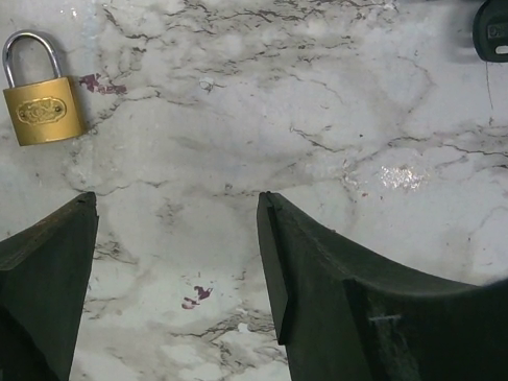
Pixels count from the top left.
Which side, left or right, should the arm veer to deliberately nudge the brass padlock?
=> left
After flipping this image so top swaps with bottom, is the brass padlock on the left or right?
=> left
